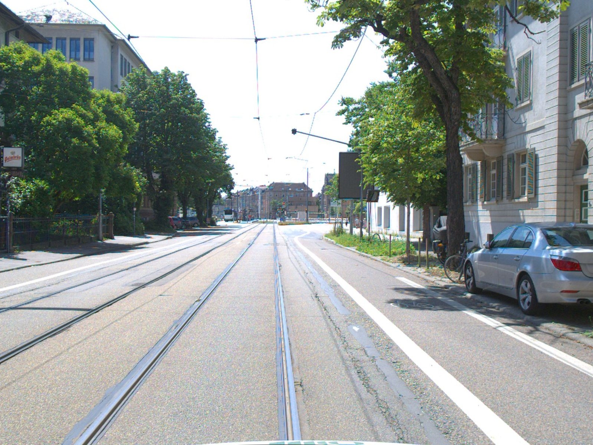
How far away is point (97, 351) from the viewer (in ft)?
22.7

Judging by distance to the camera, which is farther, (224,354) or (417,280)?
(417,280)

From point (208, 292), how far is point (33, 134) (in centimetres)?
2243

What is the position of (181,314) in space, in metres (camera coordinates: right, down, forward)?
(-1.85, 1.42, 9.63)

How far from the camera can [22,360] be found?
641 centimetres

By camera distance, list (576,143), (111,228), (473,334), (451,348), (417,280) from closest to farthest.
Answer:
(451,348), (473,334), (417,280), (576,143), (111,228)

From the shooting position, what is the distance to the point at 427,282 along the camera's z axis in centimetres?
1532

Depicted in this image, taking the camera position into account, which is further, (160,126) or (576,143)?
(160,126)

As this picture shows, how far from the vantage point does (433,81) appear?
634 inches

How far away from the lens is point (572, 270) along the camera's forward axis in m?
9.08

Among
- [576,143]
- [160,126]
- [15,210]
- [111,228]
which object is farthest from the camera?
[160,126]

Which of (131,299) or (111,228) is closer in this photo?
(131,299)

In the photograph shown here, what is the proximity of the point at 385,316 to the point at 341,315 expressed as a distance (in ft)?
2.36

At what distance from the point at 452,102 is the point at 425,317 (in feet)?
24.0

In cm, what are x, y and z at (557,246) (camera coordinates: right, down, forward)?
(419, 37, 971)

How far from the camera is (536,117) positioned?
21023mm

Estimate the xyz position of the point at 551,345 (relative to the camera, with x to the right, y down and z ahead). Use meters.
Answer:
(3.28, 1.51, 7.77)

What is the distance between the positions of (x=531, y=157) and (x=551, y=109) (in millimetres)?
1933

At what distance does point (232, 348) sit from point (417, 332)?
2.85m

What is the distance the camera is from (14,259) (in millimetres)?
22893

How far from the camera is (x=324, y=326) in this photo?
8552mm

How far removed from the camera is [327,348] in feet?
23.8

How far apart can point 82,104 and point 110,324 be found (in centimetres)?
2601
